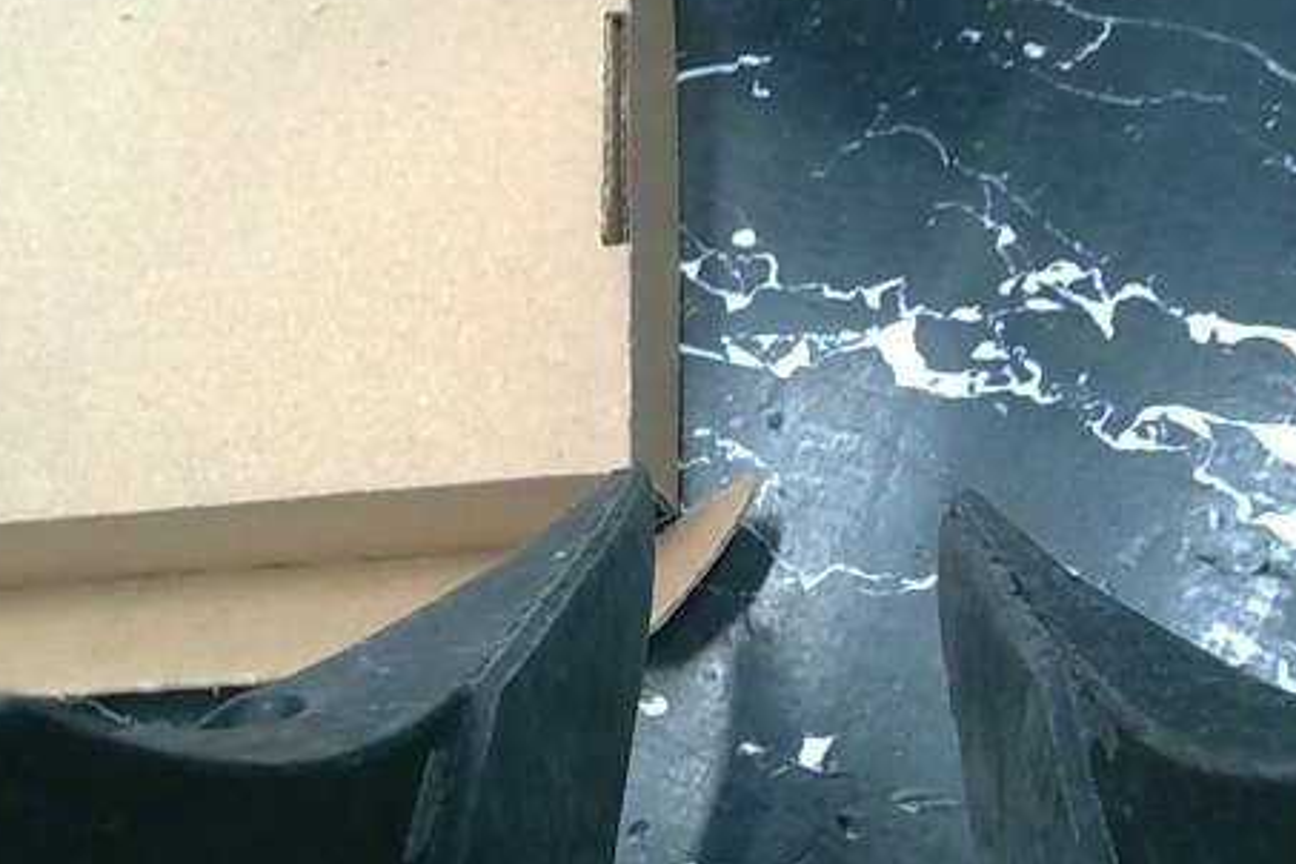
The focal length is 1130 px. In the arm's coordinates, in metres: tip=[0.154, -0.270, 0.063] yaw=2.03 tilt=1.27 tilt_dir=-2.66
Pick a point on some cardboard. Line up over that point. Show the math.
Cardboard: at (293, 187)
Going straight down, the gripper lands at: (817, 597)
Gap right in the image ≈ -0.092 m
Gap up in the image ≈ 0.068 m
Image right, in the arm's axes = (cos(yaw), sin(yaw)) = (cos(2.03), sin(2.03)) = (-0.443, 0.896)
Image up, in the arm's axes = (-sin(yaw), cos(yaw)) = (-0.896, -0.443)
Move = gap right × image right + gap up × image up = -0.092 × (-0.443, 0.896) + 0.068 × (-0.896, -0.443) = (-0.020, -0.113) m
New position = tip + move = (0.154, -0.270) + (-0.020, -0.113) = (0.134, -0.383) m
Distance to move = √((-0.020)² + (-0.113)²) = 0.115 m
Lined up before moving (within 0.02 m)? 0.115 ≥ 0.02, so no
